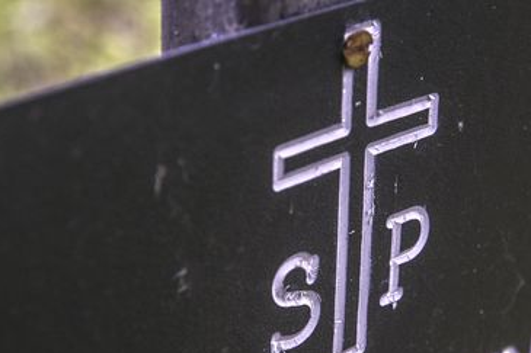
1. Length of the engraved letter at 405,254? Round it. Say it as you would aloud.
two centimetres
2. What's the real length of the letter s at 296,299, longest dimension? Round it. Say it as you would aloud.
two centimetres
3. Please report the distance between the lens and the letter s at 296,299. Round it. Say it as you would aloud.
forty-seven centimetres
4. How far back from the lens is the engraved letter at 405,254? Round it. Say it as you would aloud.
forty-nine centimetres
